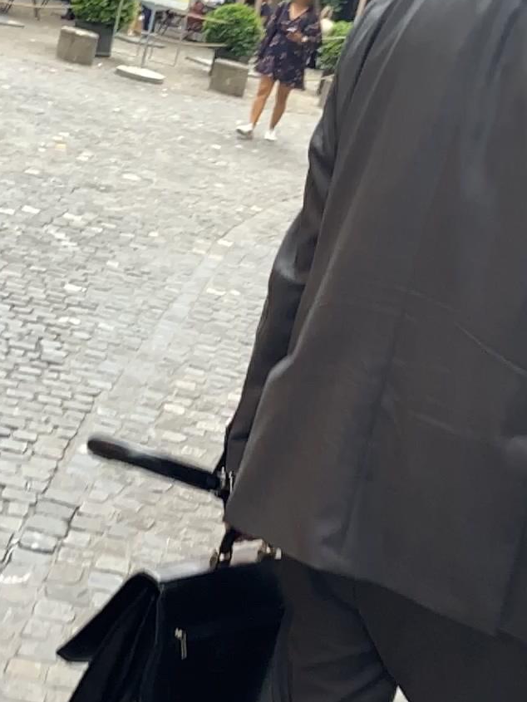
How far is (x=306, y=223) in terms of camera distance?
1493 millimetres

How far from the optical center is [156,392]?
4.60m

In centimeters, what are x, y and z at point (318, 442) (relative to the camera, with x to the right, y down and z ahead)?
(6, 10, 139)

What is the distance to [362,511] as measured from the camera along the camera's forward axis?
142 centimetres

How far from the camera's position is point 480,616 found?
129cm

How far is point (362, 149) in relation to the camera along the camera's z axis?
1.38 m

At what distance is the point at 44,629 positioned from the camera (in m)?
2.86

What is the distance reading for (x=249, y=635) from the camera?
1656 millimetres

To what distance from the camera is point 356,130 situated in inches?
54.9

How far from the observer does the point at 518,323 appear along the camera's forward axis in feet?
4.19
